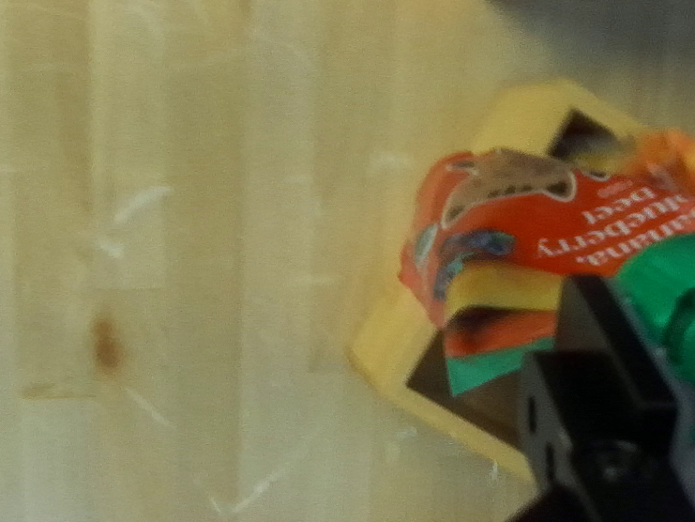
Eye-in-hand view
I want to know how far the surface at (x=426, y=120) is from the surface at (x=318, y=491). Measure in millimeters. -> Roughly 157 mm.
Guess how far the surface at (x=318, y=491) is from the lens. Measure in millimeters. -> It's 404 mm away.
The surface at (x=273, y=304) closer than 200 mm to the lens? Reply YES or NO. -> NO
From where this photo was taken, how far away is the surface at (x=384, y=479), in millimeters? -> 410 mm from the camera.
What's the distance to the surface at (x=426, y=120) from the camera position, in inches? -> Somewhere near 15.3 in.
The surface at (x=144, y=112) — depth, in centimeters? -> 36.5 cm, roughly.
